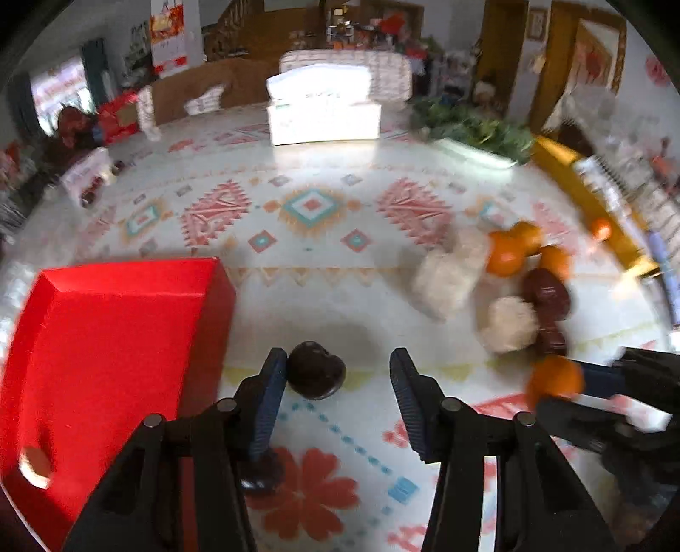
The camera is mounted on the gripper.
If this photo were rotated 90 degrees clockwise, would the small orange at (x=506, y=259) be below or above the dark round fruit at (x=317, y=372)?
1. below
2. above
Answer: 1.
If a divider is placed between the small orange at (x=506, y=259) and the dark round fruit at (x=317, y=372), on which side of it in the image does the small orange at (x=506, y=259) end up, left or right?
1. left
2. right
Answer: 2.
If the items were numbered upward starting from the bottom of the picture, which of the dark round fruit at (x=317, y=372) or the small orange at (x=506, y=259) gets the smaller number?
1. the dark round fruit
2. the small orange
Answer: 1.
